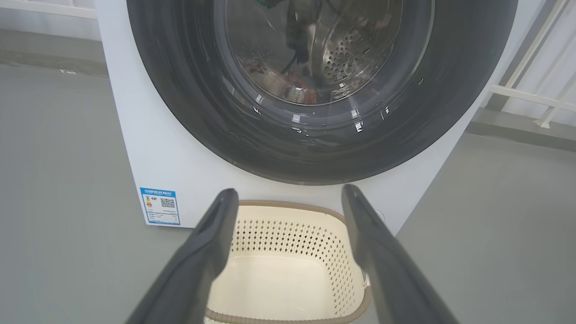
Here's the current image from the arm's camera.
**Question:** Along the optical axis, what's the offset from the surface at x=216, y=115 to the surface at x=174, y=219?
[A] 31cm [B] 17cm
**Answer:** B

**Question:** How far into the scene is the surface at x=163, y=160, counting from the camera?
[A] 9cm [B] 46cm [C] 21cm [D] 100cm
**Answer:** B

**Question:** Depth to the surface at x=172, y=194, please.
[A] 85cm [B] 51cm
**Answer:** B

**Question:** Looking at this photo, what's the depth of the surface at x=557, y=110?
[A] 107cm [B] 62cm
**Answer:** A

**Question:** Give the 3D distance separating the surface at x=516, y=297 and the surface at x=163, y=160.
[A] 78cm [B] 45cm [C] 26cm [D] 137cm
**Answer:** A

**Question:** How much more remote from the camera is the surface at x=504, y=234 than the surface at x=516, y=297?
[A] 15cm [B] 6cm [C] 10cm
**Answer:** A

**Question:** The surface at x=216, y=115 and the surface at x=174, y=219: distance?
[A] 29cm [B] 52cm
**Answer:** A

